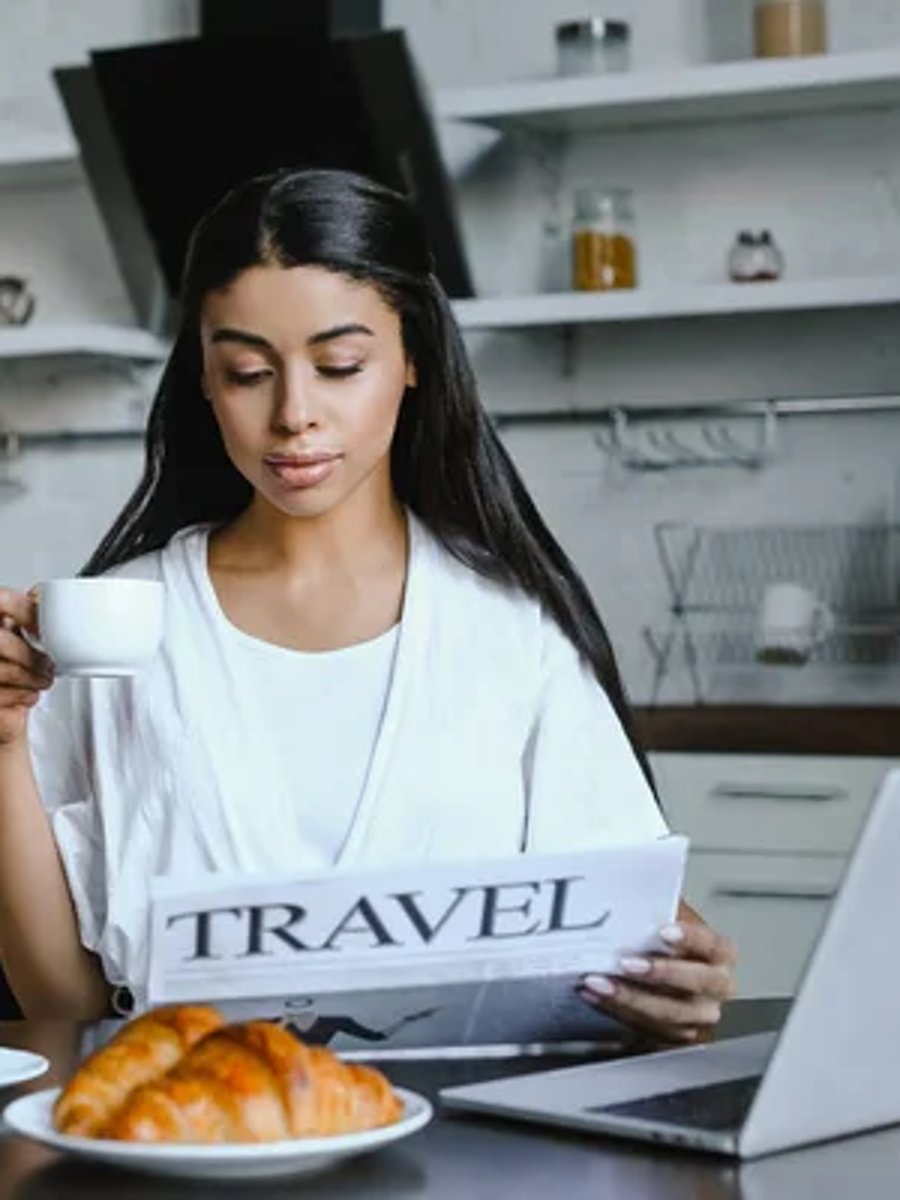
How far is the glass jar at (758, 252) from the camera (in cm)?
392.4
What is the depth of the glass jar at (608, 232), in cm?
404.3
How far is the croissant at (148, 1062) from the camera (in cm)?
126.3
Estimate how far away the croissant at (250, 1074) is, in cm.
121.3
